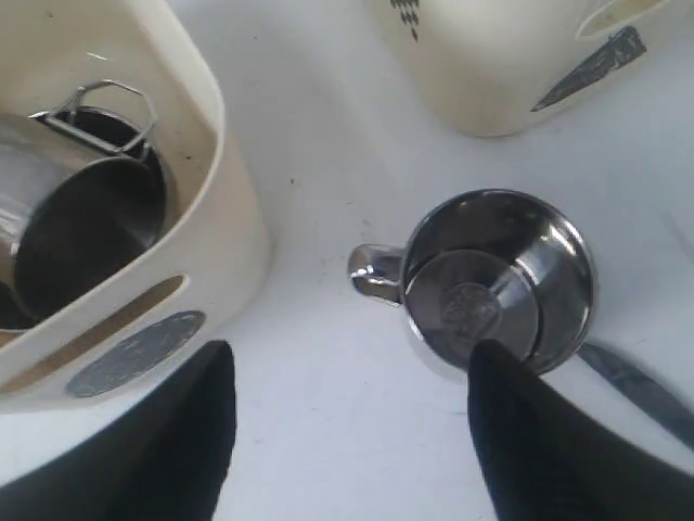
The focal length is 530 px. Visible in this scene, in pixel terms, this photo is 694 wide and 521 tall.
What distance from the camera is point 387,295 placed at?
30.6cm

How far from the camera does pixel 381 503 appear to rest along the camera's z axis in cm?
27.1

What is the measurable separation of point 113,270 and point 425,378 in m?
0.168

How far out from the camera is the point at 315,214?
0.331m

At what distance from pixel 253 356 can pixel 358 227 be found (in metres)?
0.098

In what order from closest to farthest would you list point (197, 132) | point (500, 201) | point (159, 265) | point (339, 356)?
point (159, 265)
point (500, 201)
point (339, 356)
point (197, 132)

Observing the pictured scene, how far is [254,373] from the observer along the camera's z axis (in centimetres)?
29.8

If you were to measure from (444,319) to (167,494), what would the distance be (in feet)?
0.751

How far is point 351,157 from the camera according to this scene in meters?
0.343

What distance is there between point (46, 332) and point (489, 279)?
0.215m

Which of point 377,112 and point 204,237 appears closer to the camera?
point 204,237

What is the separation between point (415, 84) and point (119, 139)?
18.4 cm

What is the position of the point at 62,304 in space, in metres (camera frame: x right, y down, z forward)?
(-0.117, 0.028, 0.223)

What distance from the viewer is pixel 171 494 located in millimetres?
81

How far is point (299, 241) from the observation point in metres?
0.324

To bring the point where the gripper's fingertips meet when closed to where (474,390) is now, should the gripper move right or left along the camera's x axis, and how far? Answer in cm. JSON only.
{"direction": "right", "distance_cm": 2.6}

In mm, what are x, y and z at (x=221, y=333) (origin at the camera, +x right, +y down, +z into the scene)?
(-71, 56, 307)

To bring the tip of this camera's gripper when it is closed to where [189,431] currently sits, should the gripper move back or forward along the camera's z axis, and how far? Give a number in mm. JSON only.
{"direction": "back", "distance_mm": 31}

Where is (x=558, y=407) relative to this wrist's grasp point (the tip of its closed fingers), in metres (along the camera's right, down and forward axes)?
(0.033, -0.004, -0.032)

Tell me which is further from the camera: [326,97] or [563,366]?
[326,97]

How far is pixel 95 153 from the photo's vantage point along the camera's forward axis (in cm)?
25.7

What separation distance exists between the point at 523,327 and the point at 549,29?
0.486ft

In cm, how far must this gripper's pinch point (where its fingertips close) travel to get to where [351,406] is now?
17.9

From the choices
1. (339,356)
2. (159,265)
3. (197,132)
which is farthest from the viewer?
(197,132)

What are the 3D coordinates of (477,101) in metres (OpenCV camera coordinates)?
(0.072, -0.074, 0.294)

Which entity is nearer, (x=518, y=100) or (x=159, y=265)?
(x=159, y=265)

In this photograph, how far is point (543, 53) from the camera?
0.797 ft
